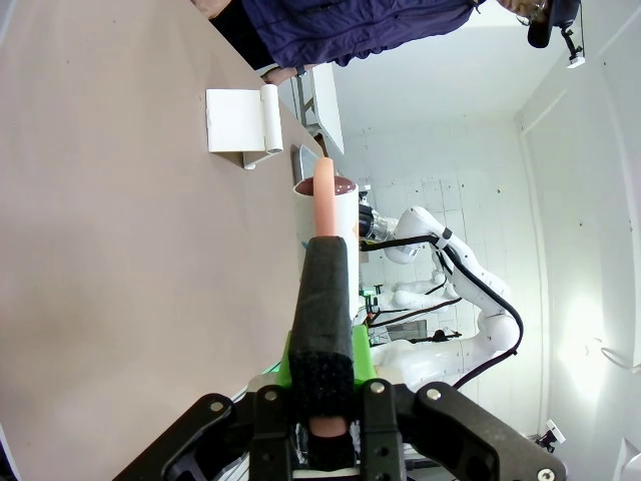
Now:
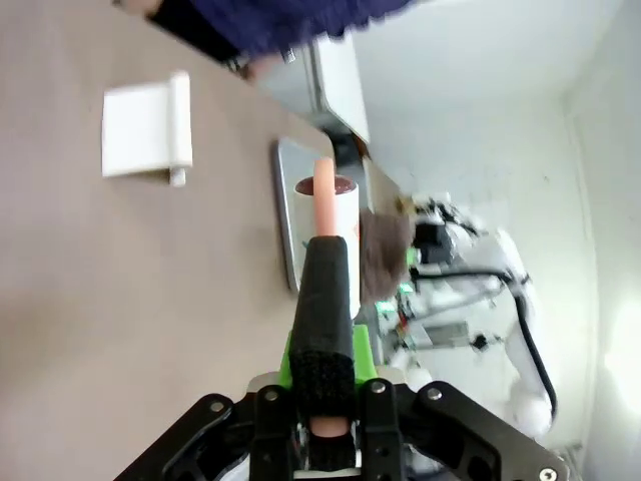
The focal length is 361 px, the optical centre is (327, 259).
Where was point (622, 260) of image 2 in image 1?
[572, 261]
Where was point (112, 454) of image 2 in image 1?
[215, 382]
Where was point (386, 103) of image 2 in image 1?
[348, 118]
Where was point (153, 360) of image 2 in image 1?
[238, 305]
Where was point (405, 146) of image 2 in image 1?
[364, 160]
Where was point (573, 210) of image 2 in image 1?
[524, 219]
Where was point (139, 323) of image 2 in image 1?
[230, 273]
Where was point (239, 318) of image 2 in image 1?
[281, 284]
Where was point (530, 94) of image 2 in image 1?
[485, 111]
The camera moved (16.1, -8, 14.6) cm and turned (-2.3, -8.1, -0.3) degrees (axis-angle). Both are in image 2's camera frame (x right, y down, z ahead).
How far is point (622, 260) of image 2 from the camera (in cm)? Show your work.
In image 1: (572, 261)
Lens distortion: too large to triangulate
Estimated depth ≈ 217.0 cm
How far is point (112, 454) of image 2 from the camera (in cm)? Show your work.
In image 1: (215, 382)
Lens distortion: too large to triangulate
Estimated depth ≈ 32.1 cm
